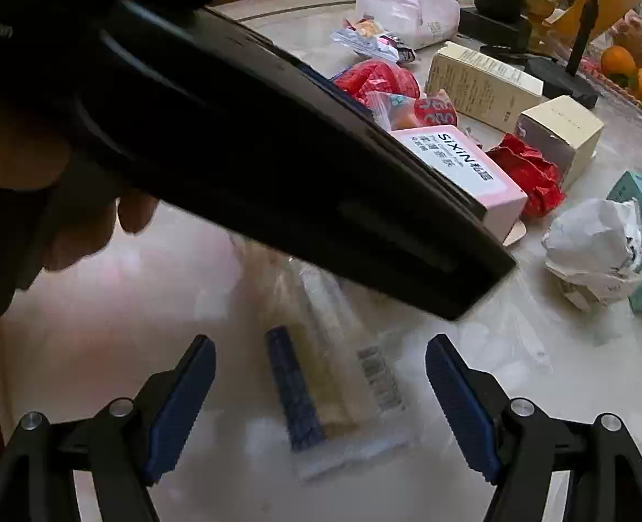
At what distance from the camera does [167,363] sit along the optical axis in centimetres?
13.8

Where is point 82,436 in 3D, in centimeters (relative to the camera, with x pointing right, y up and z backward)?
(-6.0, -4.5, -6.2)

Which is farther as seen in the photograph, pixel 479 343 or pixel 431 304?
pixel 479 343

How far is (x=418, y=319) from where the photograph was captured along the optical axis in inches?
5.97

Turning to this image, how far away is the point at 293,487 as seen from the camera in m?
0.110

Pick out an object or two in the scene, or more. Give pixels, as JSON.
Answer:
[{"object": "clear wrapper", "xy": [339, 385]}]

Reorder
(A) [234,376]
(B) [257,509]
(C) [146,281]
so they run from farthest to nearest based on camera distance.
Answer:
(C) [146,281] → (A) [234,376] → (B) [257,509]

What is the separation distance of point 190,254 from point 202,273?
1.5cm

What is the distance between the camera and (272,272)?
144 mm

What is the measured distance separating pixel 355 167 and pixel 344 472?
117mm

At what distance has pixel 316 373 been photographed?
4.68 inches

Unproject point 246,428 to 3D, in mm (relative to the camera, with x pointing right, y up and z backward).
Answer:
(-30, -68, -123)

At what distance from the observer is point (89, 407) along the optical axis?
121 mm

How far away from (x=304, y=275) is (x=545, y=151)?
178mm

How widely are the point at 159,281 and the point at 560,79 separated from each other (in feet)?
1.533

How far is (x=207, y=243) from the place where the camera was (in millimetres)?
176

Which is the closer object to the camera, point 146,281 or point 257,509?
point 257,509

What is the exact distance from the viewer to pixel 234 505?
104 mm
